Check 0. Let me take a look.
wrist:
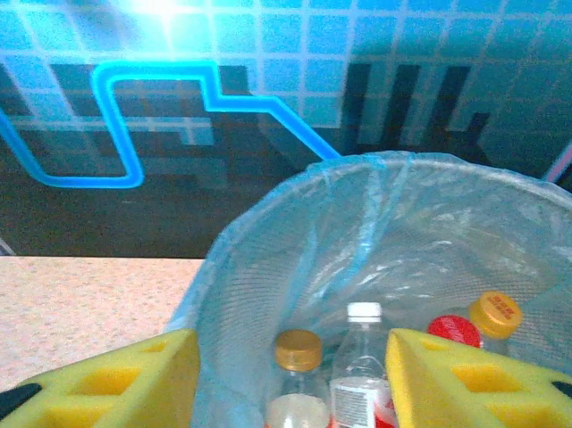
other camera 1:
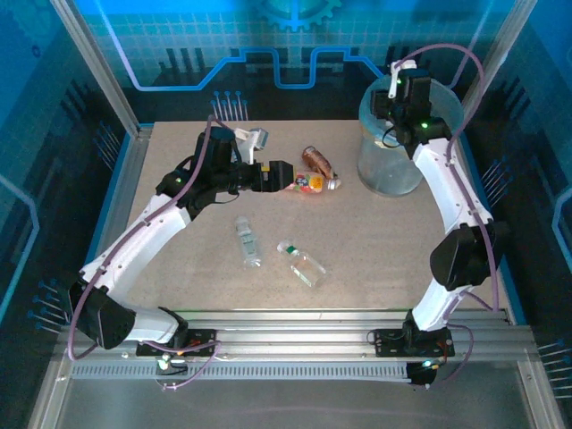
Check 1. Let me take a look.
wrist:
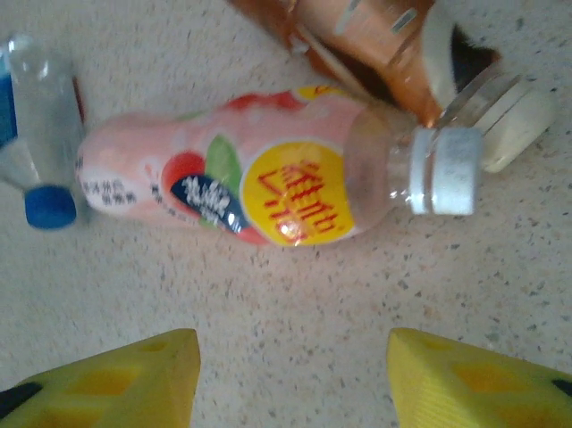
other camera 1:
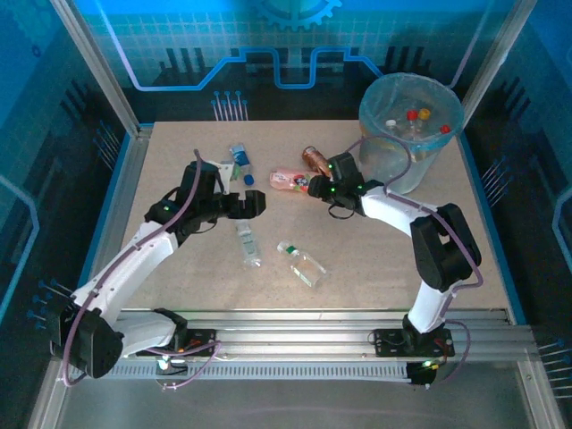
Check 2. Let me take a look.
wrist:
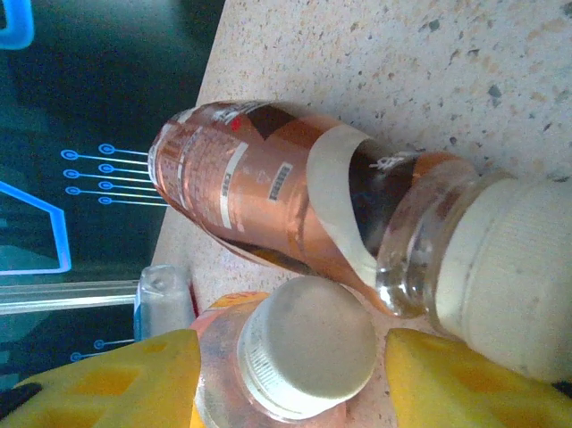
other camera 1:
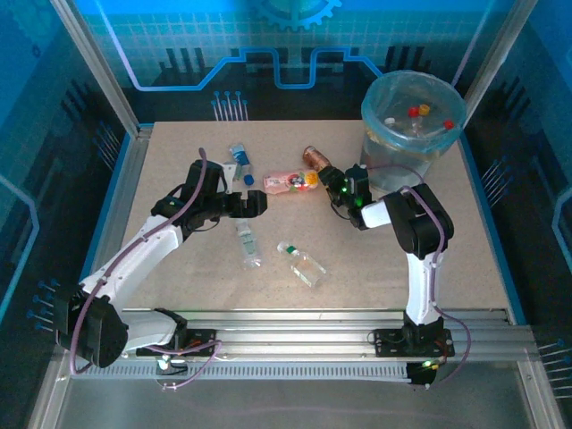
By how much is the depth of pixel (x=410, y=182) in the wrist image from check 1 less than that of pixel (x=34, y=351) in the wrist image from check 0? 310 mm
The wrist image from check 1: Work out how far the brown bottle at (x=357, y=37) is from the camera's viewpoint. approx. 136 mm
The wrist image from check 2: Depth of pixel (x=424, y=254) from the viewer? approx. 62 mm
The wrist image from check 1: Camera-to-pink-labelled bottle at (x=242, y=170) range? approx. 130 mm
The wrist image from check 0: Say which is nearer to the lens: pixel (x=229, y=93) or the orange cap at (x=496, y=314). the orange cap at (x=496, y=314)
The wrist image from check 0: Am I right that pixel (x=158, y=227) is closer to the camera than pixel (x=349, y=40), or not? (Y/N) N
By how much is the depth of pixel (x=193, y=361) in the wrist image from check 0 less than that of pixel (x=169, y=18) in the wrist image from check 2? 207 mm
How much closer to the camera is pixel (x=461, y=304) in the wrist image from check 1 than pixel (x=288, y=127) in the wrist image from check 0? 201 mm
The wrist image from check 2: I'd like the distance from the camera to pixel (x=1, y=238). approx. 521 mm
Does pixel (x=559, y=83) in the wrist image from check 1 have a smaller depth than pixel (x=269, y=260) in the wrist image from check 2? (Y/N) N
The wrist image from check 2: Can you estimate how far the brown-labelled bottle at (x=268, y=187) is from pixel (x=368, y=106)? approx. 58 mm
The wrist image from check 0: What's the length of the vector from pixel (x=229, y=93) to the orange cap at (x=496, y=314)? approx. 281 mm
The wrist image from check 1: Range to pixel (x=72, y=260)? approx. 282 mm
